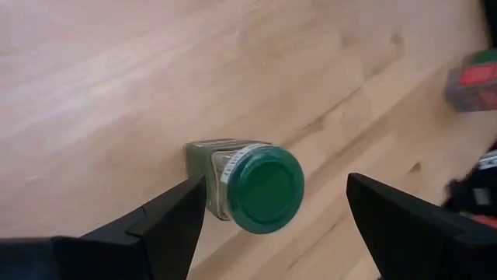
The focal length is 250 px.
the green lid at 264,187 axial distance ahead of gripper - 1 centimeter
